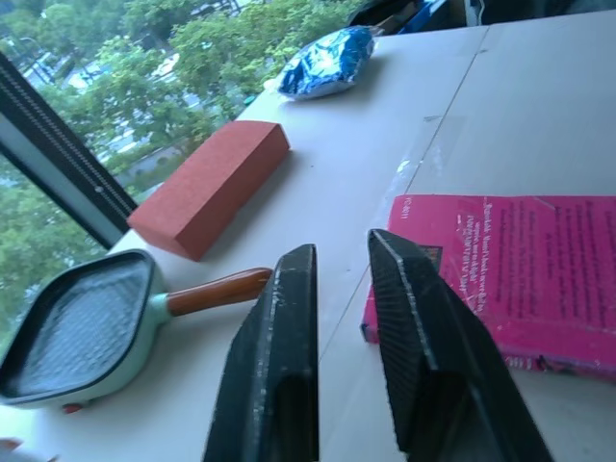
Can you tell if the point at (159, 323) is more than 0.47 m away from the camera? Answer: No.
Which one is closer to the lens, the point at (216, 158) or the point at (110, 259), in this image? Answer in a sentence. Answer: The point at (110, 259) is closest.
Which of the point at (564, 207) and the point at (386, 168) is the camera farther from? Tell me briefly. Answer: the point at (386, 168)
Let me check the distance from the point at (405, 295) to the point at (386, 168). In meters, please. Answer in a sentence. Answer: The distance is about 0.365 m.
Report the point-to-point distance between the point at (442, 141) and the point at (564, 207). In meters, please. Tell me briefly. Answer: Estimated: 0.168 m.
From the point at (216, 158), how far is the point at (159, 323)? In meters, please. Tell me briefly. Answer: Roughly 0.223 m.
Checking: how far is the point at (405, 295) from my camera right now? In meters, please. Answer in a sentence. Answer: I'd say 0.068 m.
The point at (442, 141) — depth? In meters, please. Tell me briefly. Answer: Close to 0.414 m.
